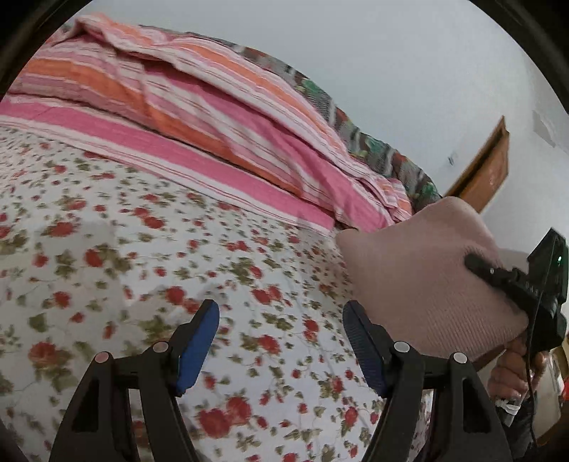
The depth of the surface at <285, 247> is 34.4 cm.
Measured from the camera, the surface at <197, 324> is 9.0 cm away.
The distance from the camera to the surface at <395, 377> comes out to 6.0 cm.
Of the surface at <132, 297> and the surface at <343, 390>, the lower depth value goes to the surface at <132, 297>.
